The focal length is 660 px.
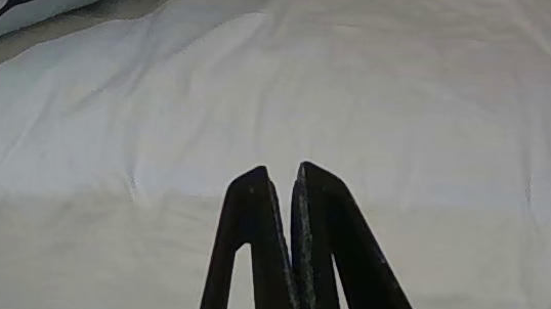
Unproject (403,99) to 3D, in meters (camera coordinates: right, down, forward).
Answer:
(0.078, -0.033, 0.418)

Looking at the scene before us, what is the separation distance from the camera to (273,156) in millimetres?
395

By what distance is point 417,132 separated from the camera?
1.327 feet

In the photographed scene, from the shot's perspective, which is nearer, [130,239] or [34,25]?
[130,239]

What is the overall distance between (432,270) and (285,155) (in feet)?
0.370

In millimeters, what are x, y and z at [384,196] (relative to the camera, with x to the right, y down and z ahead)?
(63, 26, 390)

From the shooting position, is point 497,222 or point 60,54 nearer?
point 497,222

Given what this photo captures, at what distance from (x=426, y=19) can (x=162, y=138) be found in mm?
211

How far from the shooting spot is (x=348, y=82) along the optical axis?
42.5cm

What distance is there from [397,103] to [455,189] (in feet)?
0.211

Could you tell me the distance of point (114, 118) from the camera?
1.341ft

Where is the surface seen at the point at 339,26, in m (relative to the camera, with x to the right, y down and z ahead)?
(0.043, -0.087, 0.470)

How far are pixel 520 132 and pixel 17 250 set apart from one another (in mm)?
321

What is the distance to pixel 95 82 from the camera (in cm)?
42.6

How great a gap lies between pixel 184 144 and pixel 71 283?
0.404 feet

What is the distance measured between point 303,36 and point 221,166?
0.378 ft

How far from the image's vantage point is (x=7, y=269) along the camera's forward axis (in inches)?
16.75

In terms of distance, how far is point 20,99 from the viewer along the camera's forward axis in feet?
1.374

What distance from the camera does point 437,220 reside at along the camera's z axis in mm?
390

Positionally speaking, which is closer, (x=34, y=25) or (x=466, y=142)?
(x=466, y=142)

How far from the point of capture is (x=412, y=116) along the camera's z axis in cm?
41.1
